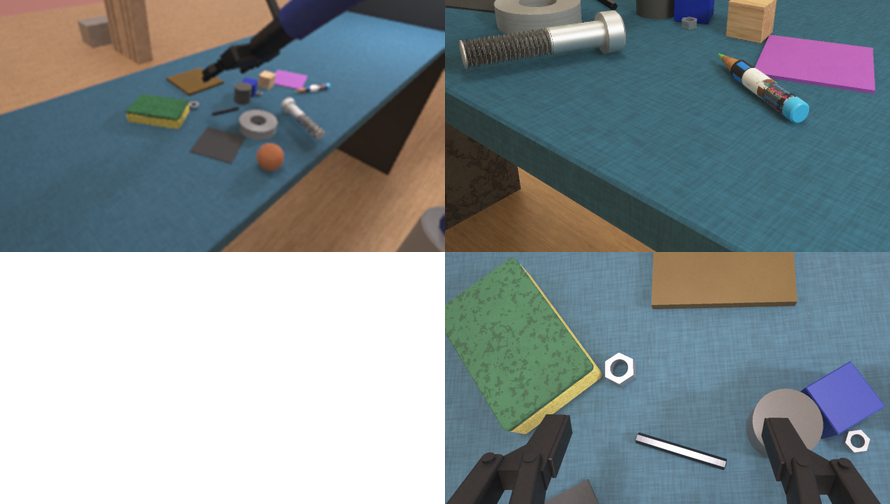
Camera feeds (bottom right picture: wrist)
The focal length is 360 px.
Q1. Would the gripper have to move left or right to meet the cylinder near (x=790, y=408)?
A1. Right.

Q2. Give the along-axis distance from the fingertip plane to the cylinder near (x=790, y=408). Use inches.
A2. 1.5in.

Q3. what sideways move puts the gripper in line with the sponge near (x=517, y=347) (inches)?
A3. Left by 4.0in.

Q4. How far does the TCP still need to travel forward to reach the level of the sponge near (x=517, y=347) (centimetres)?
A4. 8.9cm.

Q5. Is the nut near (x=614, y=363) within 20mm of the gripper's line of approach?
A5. No.

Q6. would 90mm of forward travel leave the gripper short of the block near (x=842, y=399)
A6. No.

